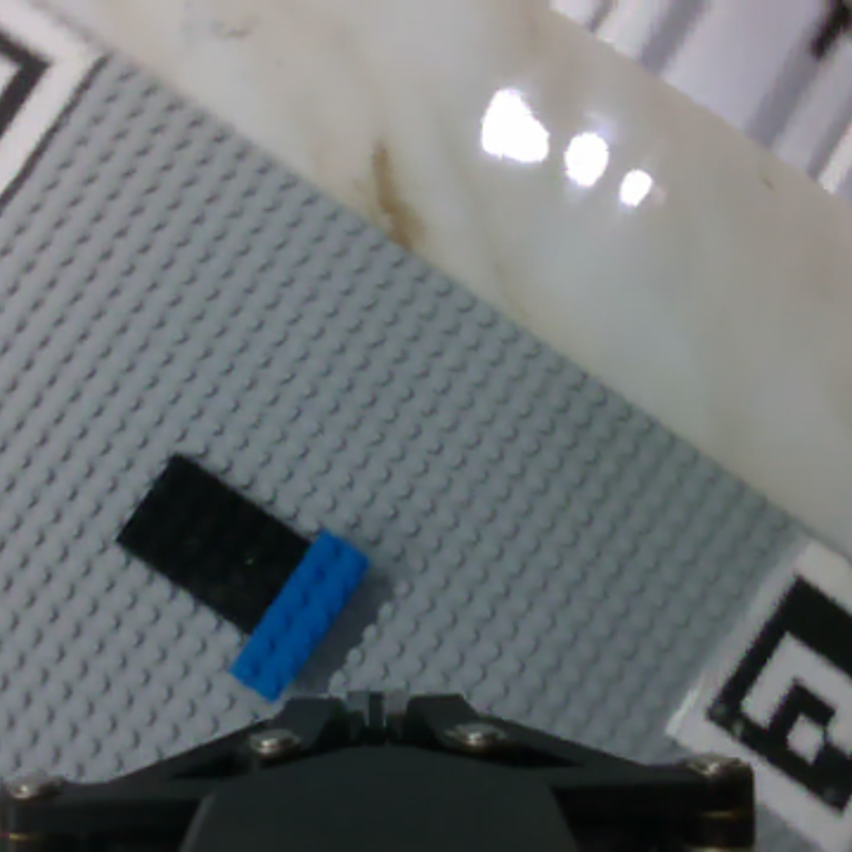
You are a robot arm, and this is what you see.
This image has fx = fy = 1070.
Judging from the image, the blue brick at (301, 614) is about 49 millimeters long.
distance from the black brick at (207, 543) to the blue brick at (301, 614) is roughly 34 millimeters
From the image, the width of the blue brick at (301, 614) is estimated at 17 millimeters.
